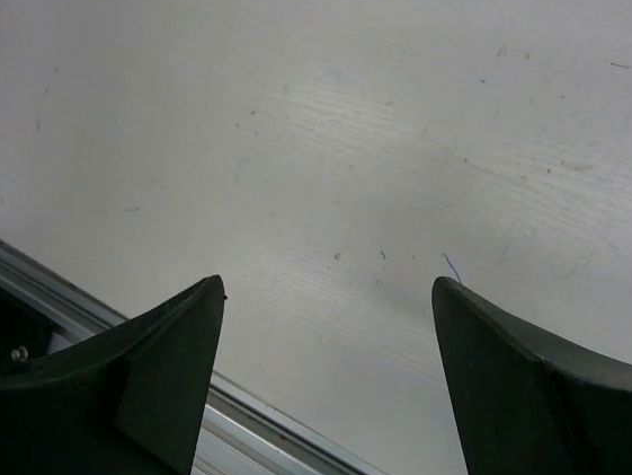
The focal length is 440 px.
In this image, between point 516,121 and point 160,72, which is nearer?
point 516,121

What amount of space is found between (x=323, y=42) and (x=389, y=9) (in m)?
0.05

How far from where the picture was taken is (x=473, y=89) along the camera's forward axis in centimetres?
26.1

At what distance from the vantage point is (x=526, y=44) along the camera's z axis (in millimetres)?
250

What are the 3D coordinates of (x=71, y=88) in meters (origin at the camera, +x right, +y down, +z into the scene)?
(-0.218, -0.133, 0.399)

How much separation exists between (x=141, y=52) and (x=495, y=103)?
0.930 feet

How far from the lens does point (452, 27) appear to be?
0.27m

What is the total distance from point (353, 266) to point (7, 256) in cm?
34.7

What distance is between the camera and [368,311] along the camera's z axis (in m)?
0.28

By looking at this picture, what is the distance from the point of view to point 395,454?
0.27 metres

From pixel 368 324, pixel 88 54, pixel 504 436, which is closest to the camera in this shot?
pixel 504 436

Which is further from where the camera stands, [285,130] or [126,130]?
[126,130]

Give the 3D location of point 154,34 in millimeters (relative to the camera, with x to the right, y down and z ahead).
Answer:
(-131, -166, 363)

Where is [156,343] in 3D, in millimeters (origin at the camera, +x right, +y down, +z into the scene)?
(-34, 22, 95)

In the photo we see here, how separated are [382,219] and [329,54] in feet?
0.39

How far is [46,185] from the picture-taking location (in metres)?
0.41

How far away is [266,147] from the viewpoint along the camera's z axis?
31.7 centimetres

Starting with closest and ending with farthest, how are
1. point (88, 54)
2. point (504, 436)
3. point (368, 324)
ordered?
point (504, 436), point (368, 324), point (88, 54)

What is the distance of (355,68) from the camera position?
29.2cm

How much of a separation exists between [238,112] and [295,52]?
0.06 meters

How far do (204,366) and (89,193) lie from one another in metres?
0.31

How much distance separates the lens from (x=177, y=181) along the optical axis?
348 mm

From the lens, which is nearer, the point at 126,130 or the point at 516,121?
the point at 516,121
